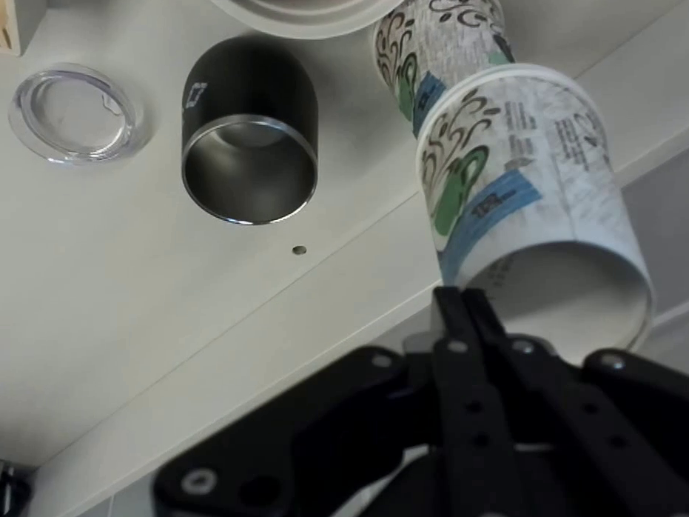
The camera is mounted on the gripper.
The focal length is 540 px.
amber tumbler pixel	amber tumbler not found
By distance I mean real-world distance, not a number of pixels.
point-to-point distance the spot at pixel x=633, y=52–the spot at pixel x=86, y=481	0.793 m
